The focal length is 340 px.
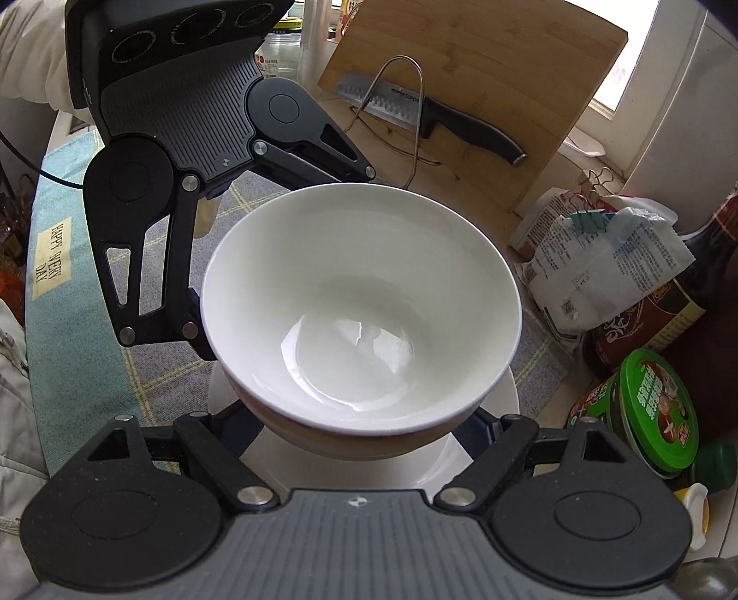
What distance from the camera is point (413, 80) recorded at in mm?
322

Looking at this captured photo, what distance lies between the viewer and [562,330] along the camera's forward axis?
10.29 inches

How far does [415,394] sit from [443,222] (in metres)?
0.069

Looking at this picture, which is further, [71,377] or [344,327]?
[71,377]

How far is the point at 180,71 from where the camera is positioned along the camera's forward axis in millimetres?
109

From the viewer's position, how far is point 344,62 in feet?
1.275

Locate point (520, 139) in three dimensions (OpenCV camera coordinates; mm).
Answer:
(157, -170, 270)

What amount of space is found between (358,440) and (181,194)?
0.382ft

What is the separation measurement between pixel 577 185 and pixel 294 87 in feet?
0.978

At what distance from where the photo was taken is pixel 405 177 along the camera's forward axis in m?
0.393

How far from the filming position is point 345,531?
46 mm

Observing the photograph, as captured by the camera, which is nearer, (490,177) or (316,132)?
(316,132)

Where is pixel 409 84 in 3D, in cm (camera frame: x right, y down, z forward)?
(6.1, -26.7, 32.7)

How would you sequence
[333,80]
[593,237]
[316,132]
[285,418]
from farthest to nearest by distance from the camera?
[333,80], [593,237], [316,132], [285,418]

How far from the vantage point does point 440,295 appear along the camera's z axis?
0.448 ft

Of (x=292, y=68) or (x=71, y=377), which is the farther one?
(x=292, y=68)

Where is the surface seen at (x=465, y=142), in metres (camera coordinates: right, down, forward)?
(0.110, -0.176, 0.303)

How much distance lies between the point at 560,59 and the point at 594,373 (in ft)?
1.003

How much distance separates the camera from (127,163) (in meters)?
0.107

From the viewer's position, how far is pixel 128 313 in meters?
0.114

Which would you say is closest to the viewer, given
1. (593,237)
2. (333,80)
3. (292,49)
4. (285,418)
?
(285,418)

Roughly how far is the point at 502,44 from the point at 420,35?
0.109 m
